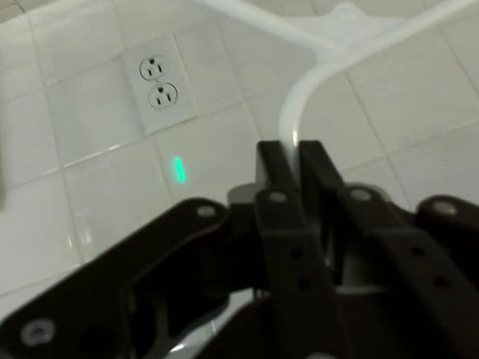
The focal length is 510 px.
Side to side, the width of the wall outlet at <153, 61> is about 69 mm.
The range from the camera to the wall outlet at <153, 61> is 645 mm.
